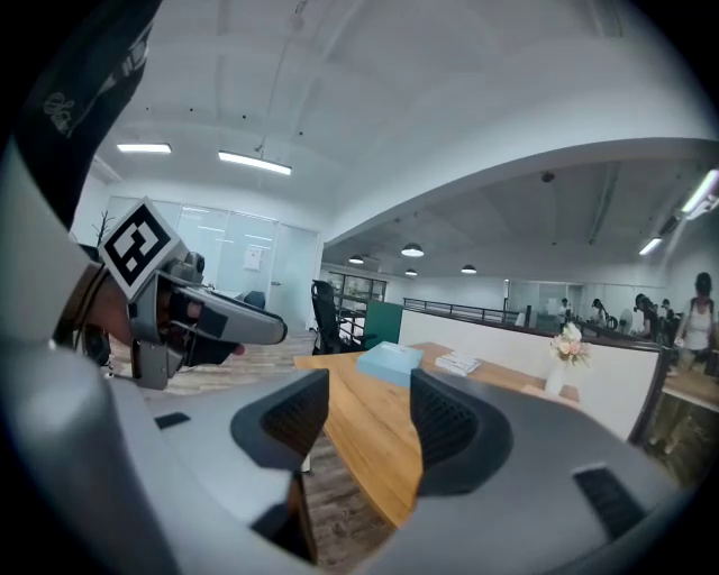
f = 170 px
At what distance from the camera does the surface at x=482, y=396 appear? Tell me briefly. The surface at x=482, y=396 sits 5.3 centimeters from the camera.
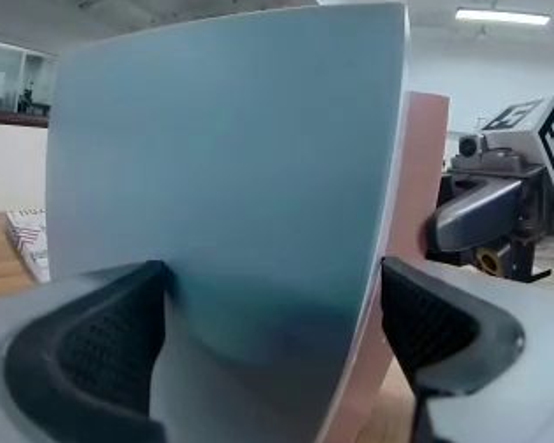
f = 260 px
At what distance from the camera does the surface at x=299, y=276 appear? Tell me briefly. The surface at x=299, y=276 sits 7.6 centimeters from the camera.
